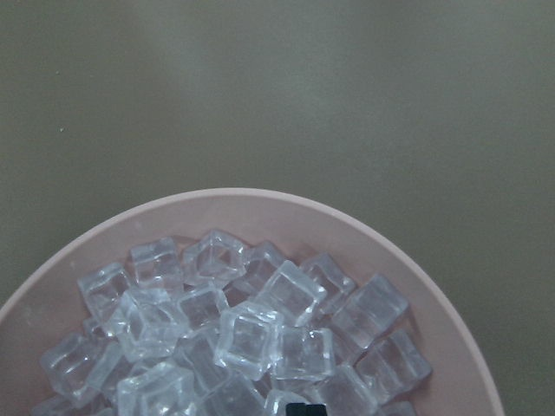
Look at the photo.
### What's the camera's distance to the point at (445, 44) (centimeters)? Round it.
34 cm

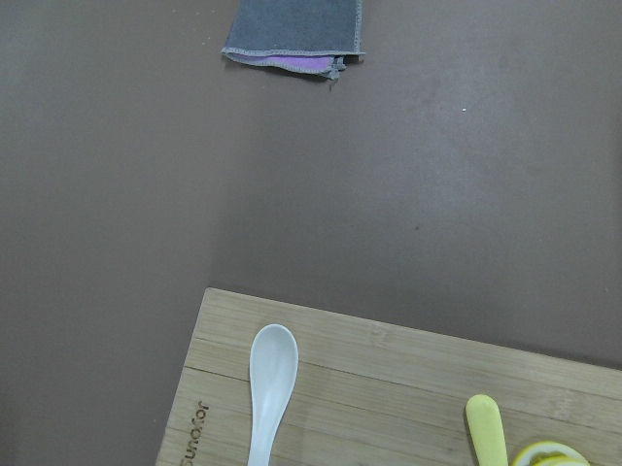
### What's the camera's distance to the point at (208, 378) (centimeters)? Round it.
34 cm

